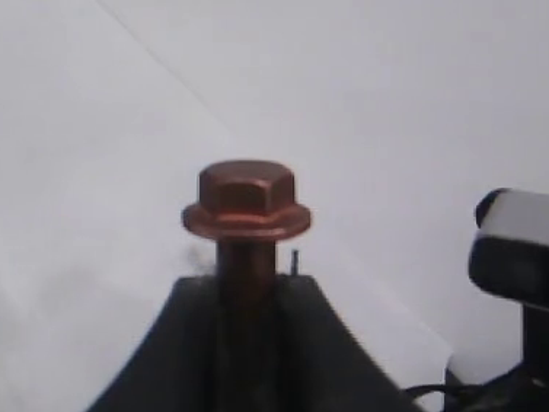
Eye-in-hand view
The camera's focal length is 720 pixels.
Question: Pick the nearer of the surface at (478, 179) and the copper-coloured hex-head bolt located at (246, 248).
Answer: The nearer to the camera, of the surface at (478, 179) and the copper-coloured hex-head bolt located at (246, 248), is the copper-coloured hex-head bolt located at (246, 248).

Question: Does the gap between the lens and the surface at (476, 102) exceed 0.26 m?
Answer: yes

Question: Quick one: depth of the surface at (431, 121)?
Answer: The camera is separated from the surface at (431, 121) by 0.644 m.

